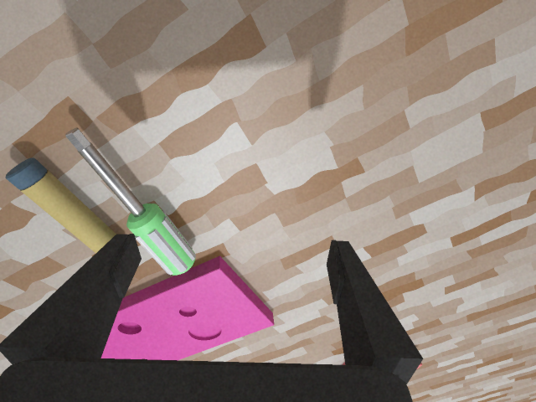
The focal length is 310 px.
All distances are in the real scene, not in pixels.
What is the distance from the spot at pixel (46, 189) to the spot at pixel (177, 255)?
approximately 0.088 metres
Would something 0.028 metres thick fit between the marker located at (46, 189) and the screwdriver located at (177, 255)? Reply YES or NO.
NO
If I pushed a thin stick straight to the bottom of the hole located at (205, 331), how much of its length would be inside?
approximately 0.003 metres
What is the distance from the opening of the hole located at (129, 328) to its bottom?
approximately 0.007 metres
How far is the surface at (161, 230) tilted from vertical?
approximately 37 deg
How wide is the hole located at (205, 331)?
approximately 0.031 metres
